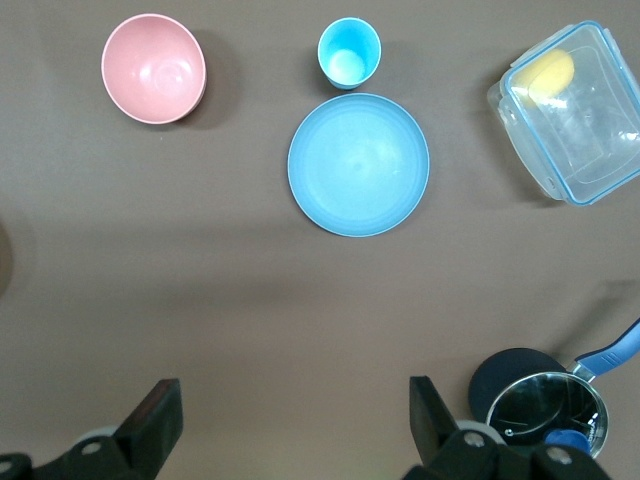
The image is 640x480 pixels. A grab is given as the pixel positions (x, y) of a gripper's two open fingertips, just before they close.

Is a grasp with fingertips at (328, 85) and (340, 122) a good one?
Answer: Yes

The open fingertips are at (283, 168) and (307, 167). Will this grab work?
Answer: Yes

